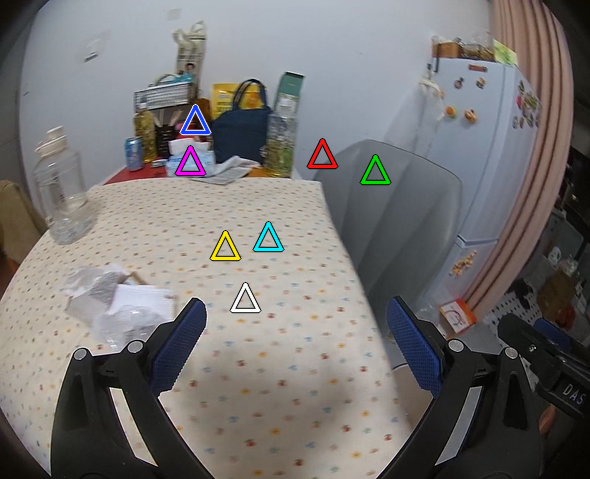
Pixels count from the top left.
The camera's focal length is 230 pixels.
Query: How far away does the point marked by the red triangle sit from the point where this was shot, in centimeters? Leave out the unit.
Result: 107.4
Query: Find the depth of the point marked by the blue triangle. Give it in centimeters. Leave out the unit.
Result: 80.0
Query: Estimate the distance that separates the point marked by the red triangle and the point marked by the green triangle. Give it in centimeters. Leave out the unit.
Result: 48.3
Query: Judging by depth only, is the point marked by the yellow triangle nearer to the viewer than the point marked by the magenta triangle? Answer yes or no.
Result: Yes.
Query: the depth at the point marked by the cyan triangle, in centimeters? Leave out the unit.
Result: 39.9
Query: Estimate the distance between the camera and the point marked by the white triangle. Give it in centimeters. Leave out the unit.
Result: 28.0
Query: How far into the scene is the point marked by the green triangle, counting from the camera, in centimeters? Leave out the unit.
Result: 65.2
